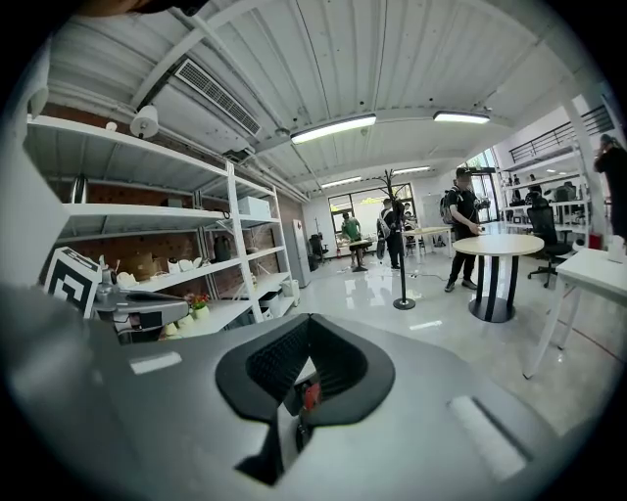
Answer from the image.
If I'm looking through this camera, how far away is the surface at (x=358, y=239)?
=> roughly 3.79m
Depth to the surface at (x=226, y=165), please.
=> roughly 1.17m
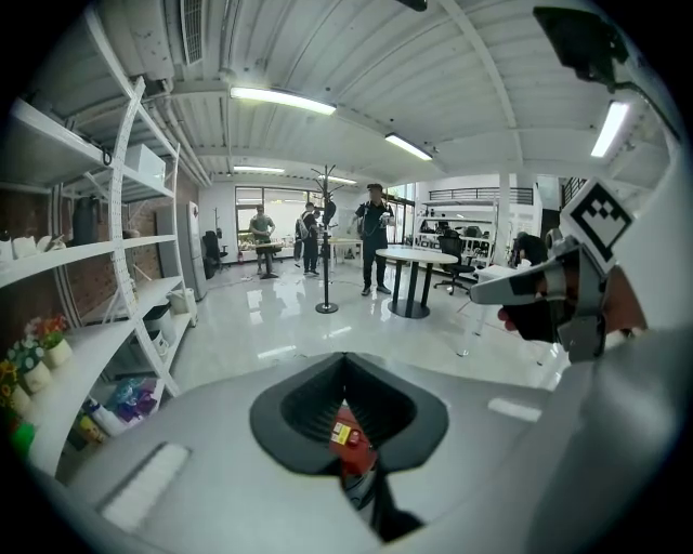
If I'm looking through this camera, how far away is the surface at (x=471, y=180)?
=> roughly 4.75m
Depth to the surface at (x=304, y=185), please.
=> roughly 4.97m
